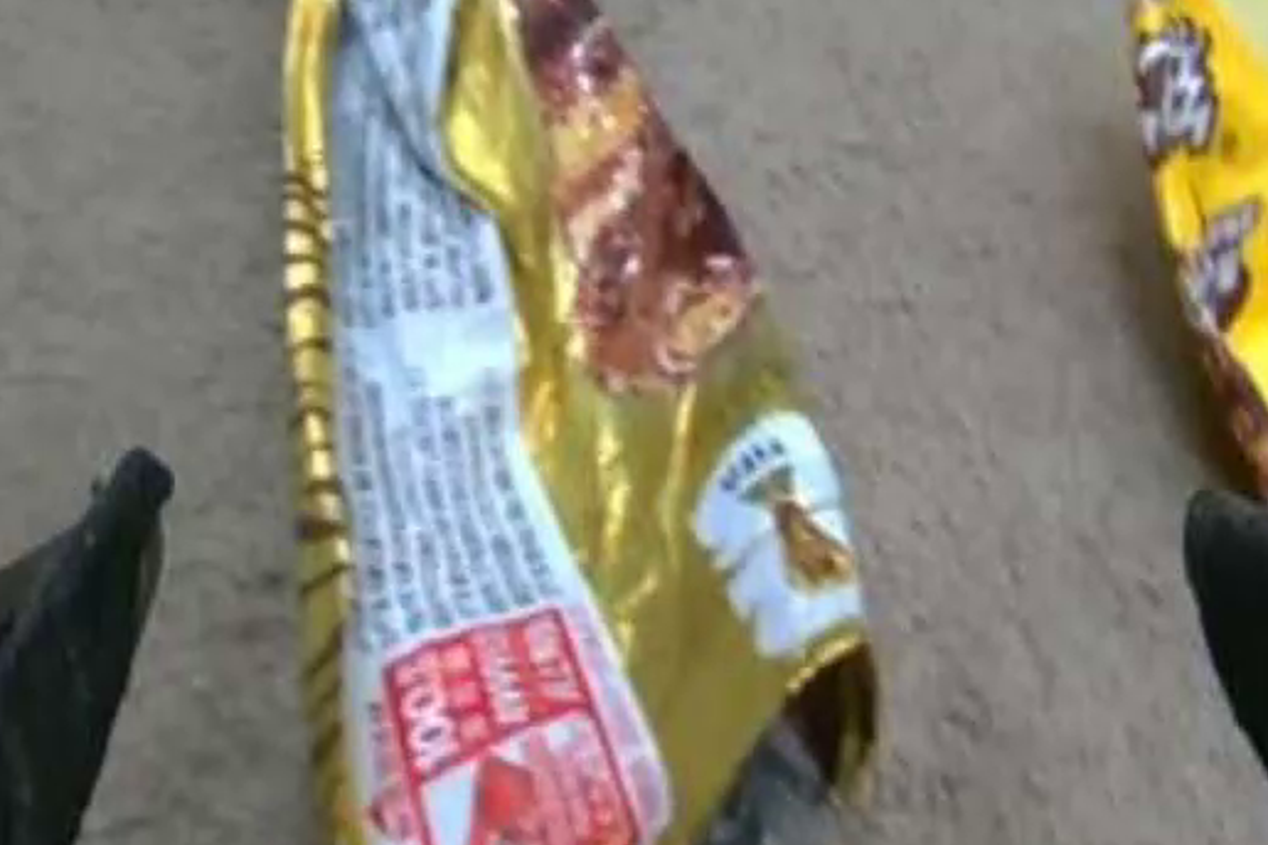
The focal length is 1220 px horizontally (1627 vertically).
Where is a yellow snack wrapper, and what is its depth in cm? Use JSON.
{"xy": [584, 639], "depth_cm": 15.4}
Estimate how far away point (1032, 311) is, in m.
0.230
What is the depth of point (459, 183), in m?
0.186
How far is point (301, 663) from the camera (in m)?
0.164
